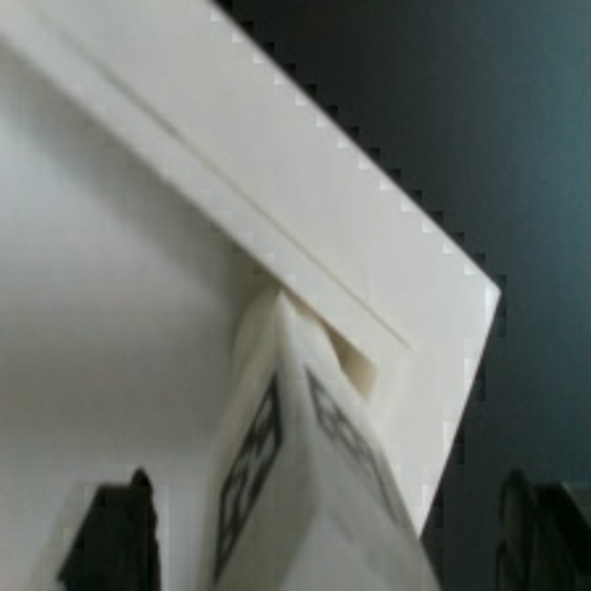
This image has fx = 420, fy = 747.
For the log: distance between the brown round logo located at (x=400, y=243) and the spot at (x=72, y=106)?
I can't see the brown round logo here.
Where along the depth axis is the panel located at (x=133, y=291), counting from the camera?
0.134 m or so.
